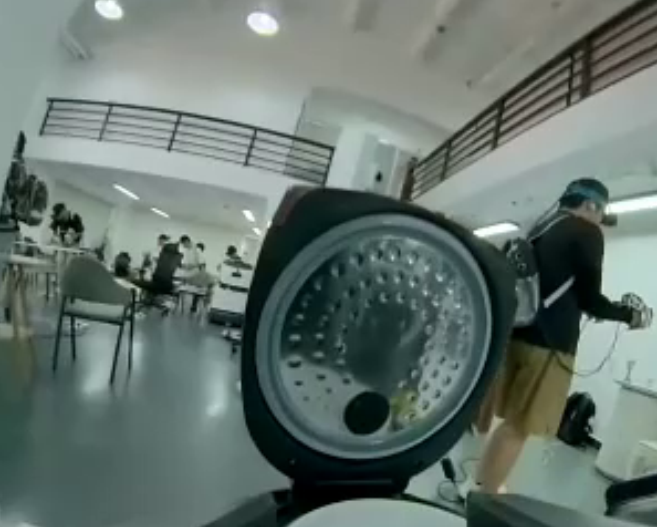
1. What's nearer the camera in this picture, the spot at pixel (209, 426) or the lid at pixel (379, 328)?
That's the lid at pixel (379, 328).
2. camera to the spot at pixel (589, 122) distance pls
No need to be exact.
The camera is 2.0m from the spot at pixel (589, 122).
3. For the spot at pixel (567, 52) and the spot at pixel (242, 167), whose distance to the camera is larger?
I think the spot at pixel (242, 167).
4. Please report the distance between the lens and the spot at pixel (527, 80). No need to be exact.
That's 3.1m.
